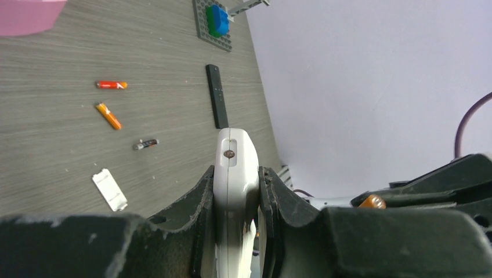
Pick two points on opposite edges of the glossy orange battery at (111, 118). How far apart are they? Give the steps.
True size ≈ 4.2 cm
Edges: (99, 104), (120, 128)
Apparent size = √((120 - 99)² + (128 - 104)²) = 32 px
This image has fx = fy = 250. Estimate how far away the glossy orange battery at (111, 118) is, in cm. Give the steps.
Depth = focal length · true size / apparent size = 250 · 4.2 / 32 = 32.8 cm
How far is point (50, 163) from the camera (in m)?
0.29
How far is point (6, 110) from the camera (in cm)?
26.0
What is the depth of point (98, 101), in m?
0.35
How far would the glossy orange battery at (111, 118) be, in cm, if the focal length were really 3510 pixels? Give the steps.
Depth = focal length · true size / apparent size = 3510 · 4.2 / 32 = 460.7 cm
